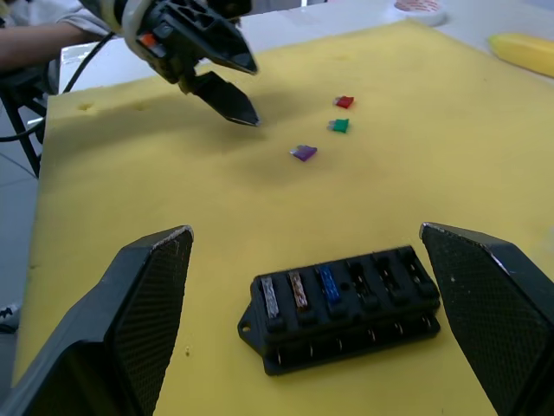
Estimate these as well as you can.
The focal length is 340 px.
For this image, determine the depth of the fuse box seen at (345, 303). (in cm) 16.3 cm
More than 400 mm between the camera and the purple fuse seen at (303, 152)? Nope
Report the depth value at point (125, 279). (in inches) 2.6 in
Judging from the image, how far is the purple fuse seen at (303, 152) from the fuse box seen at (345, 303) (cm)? 15.9 cm
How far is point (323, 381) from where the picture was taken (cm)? 16.3 cm
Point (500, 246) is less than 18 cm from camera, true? Yep
